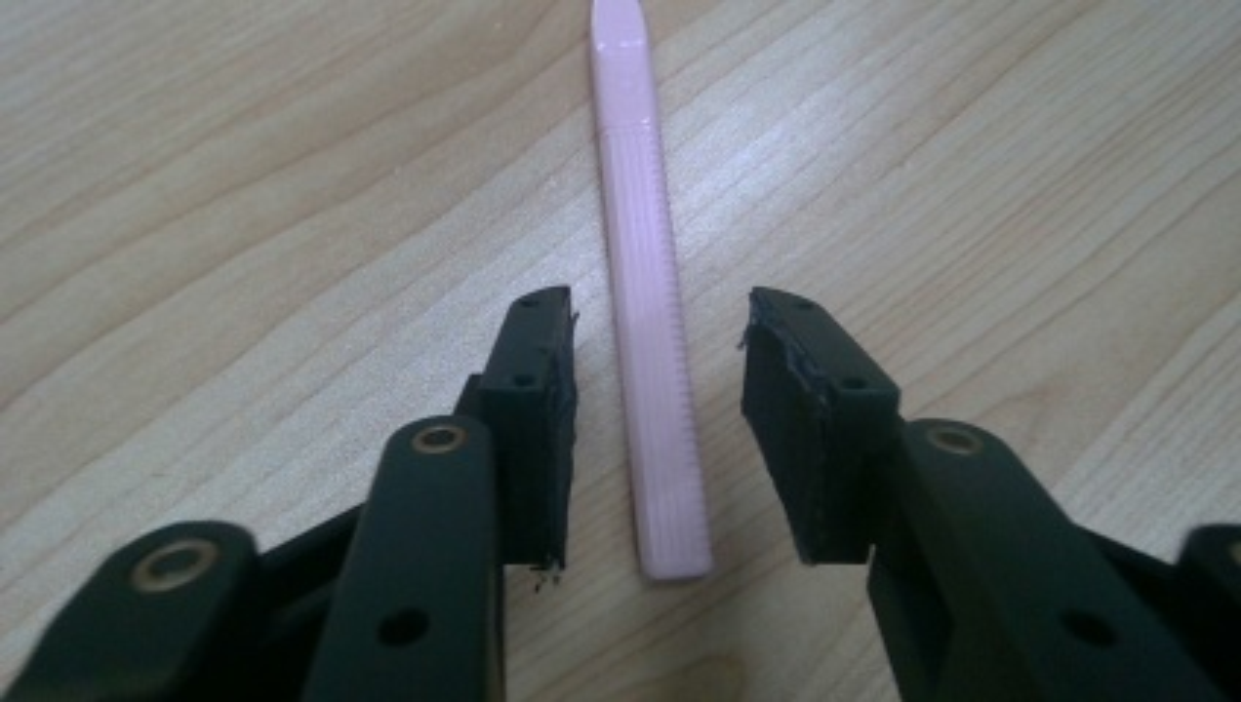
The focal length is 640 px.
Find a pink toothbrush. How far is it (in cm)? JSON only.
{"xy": [668, 504], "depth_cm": 11.5}
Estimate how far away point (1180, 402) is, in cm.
12.9
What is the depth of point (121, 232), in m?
0.123
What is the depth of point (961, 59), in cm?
14.4
